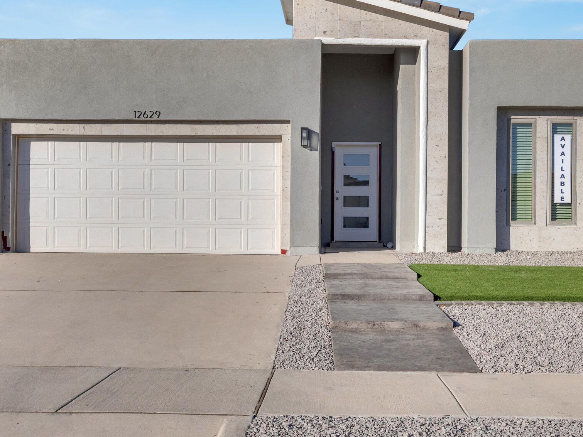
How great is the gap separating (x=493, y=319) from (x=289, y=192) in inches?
253

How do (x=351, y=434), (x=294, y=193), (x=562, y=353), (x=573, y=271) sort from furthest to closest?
1. (x=294, y=193)
2. (x=573, y=271)
3. (x=562, y=353)
4. (x=351, y=434)

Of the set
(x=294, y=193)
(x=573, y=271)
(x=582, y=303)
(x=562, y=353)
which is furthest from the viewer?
(x=294, y=193)

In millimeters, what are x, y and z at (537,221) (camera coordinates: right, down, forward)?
(5022, 53, 13507)

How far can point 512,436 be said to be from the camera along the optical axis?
4.30 m

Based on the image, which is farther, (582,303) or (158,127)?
(158,127)

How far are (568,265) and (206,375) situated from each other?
26.1 feet

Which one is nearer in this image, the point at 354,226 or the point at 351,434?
the point at 351,434

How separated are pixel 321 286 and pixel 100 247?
5.95 metres

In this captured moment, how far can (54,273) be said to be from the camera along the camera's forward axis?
37.1 feet

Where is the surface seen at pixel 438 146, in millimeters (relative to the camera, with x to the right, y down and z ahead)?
(2963, -1454, 13451)

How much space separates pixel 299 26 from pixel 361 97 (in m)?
2.22

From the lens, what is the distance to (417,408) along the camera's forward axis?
5.00 m

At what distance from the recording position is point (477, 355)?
21.5 feet

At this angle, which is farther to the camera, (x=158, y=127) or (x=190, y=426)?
(x=158, y=127)

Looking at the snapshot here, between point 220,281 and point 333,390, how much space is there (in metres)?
5.22

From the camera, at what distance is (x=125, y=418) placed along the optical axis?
194 inches

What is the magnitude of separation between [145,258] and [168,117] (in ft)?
9.40

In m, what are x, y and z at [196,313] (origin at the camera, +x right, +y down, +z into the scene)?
(-1.17, 1.18, 8.46)

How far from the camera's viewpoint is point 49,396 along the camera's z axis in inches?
215

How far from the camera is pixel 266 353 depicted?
674 cm

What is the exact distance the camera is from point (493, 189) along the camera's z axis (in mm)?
13237

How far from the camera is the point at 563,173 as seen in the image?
13452 millimetres
